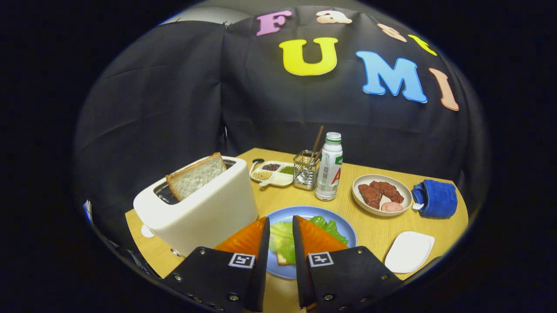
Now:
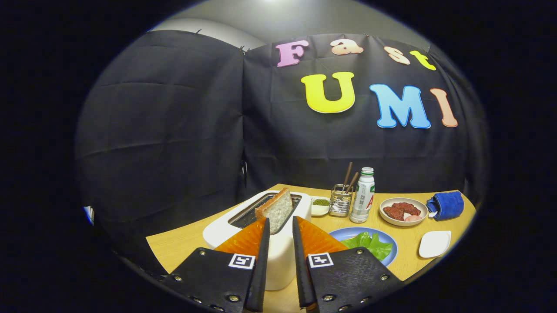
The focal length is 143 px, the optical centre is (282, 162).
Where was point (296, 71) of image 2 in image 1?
[276, 38]
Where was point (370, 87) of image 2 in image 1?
[357, 53]
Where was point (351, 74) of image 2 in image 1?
[335, 40]
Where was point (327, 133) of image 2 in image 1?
[303, 96]
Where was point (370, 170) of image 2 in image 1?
[337, 136]
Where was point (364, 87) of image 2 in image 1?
[350, 53]
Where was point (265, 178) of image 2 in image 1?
[241, 142]
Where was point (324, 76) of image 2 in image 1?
[305, 41]
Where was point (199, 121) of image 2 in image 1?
[175, 93]
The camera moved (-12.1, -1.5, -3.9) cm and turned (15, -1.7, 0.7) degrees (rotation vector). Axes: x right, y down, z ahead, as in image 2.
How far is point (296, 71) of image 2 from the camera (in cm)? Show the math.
Match in image 1: (276, 38)
Lens distortion: too large to triangulate
Depth ≈ 75.6 cm
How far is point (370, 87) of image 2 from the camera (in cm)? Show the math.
Match in image 1: (357, 53)
Lens distortion: too large to triangulate
Depth ≈ 57.0 cm
